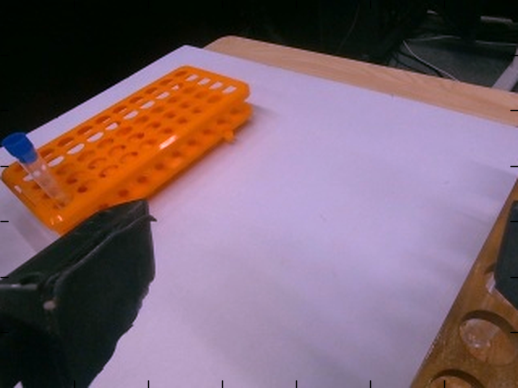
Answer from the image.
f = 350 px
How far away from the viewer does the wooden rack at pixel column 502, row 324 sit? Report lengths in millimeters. Approximately 140 millimetres.
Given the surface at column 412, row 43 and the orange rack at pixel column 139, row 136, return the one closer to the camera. The orange rack at pixel column 139, row 136 is closer.
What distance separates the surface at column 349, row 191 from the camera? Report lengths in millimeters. 322 millimetres, roughly.
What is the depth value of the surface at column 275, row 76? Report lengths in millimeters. Its depth is about 499 millimetres.
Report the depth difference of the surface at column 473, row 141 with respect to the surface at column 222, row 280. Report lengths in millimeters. It's 50 millimetres deeper.
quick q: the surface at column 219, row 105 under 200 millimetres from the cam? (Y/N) N
